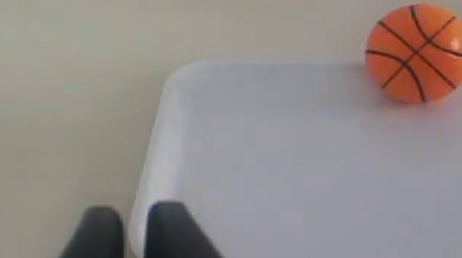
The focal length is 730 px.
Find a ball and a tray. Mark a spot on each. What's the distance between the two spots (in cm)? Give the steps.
Ball: pixel (420, 49), depth ≈ 42.3 cm
Tray: pixel (323, 187), depth ≈ 39.1 cm
Offset in the image plane ≈ 9.8 cm
Depth offset = 42.3 - 39.1 = 3.2 cm
Straight-line distance = √(offset in the image plane² + depth offset²) = √(9.8² + 3.2²) = 10.3 cm
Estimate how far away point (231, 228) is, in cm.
37.3
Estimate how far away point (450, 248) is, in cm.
34.7
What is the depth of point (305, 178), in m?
0.40
